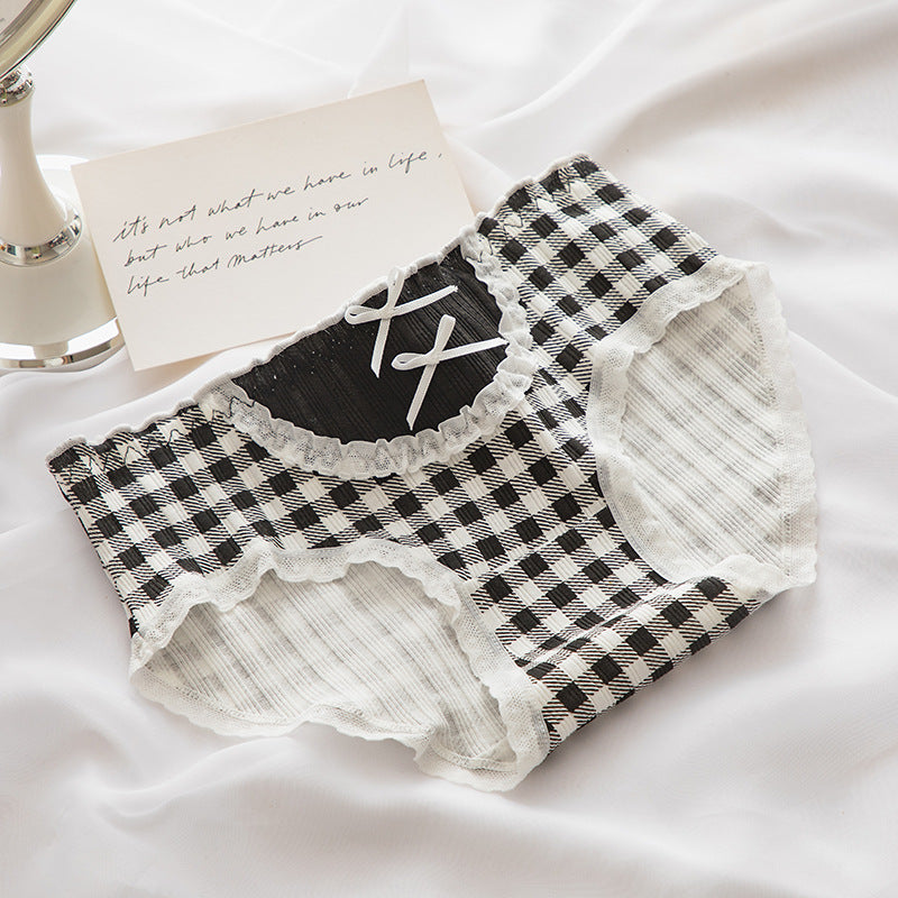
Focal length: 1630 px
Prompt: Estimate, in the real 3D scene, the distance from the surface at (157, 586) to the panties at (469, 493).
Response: About 5in, straight-line.

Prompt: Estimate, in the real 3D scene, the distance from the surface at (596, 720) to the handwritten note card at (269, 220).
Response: About 10in, straight-line.

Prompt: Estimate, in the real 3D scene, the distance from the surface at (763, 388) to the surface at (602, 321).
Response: About 3in, straight-line.

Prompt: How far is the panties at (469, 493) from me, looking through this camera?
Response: Around 24in.

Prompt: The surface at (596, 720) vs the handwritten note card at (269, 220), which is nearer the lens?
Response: It's the surface at (596, 720).

